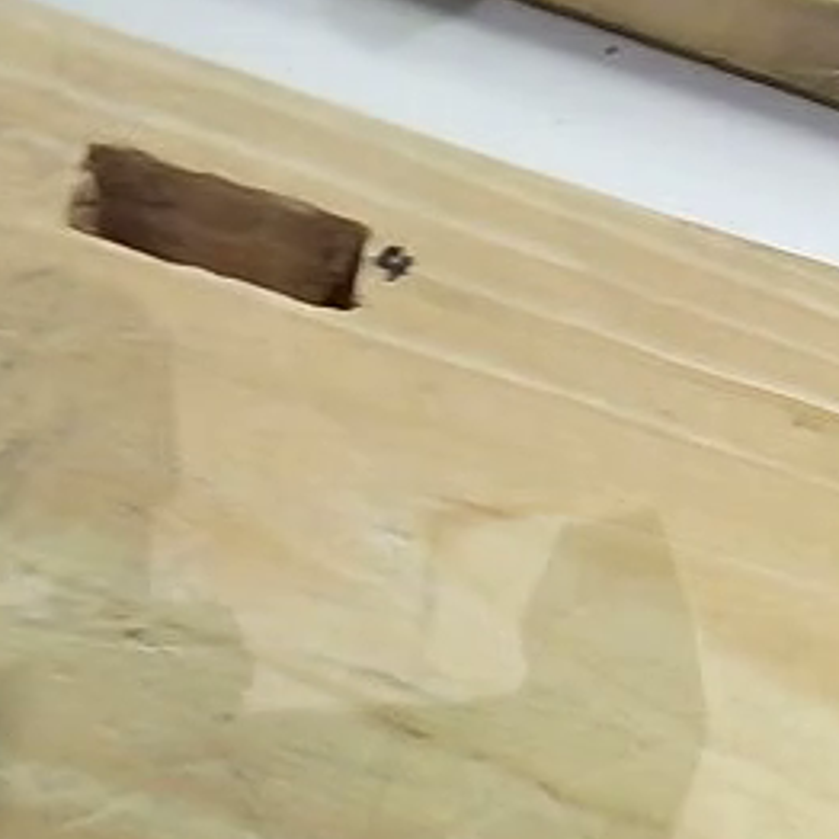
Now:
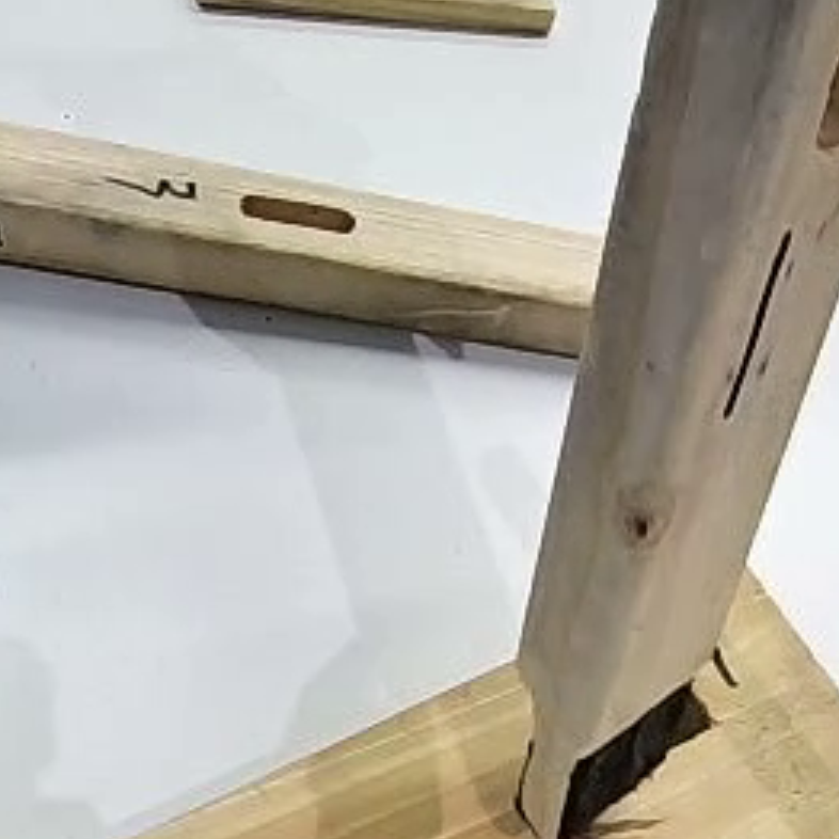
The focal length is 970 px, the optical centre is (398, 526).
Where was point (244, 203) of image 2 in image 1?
out of view
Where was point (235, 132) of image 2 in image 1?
out of view
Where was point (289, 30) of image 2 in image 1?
out of view
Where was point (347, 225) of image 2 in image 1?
out of view
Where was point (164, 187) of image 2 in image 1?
out of view
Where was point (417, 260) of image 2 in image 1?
out of view
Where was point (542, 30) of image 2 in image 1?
out of view
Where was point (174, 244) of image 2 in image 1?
out of view
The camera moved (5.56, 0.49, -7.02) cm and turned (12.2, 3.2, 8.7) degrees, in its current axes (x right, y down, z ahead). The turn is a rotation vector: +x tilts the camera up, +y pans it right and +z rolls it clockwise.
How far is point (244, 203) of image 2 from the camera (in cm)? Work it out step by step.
In image 1: out of view, so can't triangulate
Depth by eye ≈ 27.2 cm
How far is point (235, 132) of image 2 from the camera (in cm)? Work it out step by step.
In image 1: out of view, so can't triangulate
Depth by eye ≈ 31.6 cm
